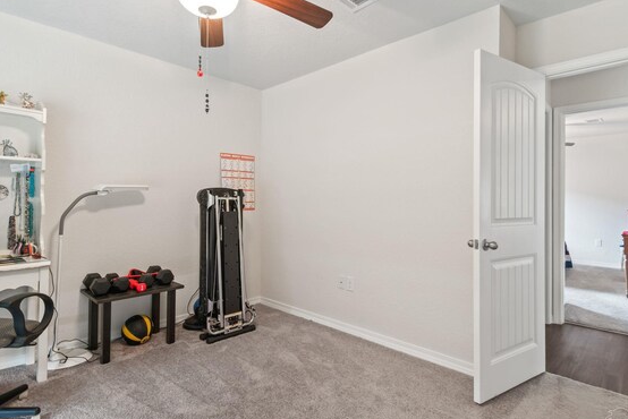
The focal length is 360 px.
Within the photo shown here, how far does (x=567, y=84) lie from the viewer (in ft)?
11.3

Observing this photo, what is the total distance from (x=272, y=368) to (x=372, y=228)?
1.36m

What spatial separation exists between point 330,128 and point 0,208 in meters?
2.63

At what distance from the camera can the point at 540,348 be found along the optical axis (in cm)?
247

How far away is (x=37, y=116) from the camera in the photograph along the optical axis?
238 cm

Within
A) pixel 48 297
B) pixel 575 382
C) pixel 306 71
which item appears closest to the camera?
pixel 48 297

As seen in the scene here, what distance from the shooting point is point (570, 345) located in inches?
119

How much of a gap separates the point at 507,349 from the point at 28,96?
3593mm

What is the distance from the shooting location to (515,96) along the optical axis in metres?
2.30

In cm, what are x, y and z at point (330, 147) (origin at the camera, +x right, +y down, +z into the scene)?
(15, -59, 337)

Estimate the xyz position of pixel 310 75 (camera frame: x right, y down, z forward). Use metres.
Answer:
(-0.04, -1.34, 3.53)

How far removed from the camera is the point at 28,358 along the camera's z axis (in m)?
2.52

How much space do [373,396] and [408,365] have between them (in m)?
0.53

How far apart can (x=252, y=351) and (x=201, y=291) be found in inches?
29.5

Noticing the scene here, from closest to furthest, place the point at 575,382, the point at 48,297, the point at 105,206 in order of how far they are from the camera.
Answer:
the point at 48,297 → the point at 575,382 → the point at 105,206

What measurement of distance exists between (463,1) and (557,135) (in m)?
1.98

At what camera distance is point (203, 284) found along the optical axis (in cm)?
311

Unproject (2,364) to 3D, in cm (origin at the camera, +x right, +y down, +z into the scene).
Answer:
(-216, 107, 243)

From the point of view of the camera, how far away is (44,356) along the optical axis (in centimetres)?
224

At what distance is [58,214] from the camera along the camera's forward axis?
8.80ft

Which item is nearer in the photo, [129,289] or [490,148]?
[490,148]

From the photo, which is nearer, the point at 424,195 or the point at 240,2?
the point at 240,2

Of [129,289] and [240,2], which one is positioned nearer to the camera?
[240,2]
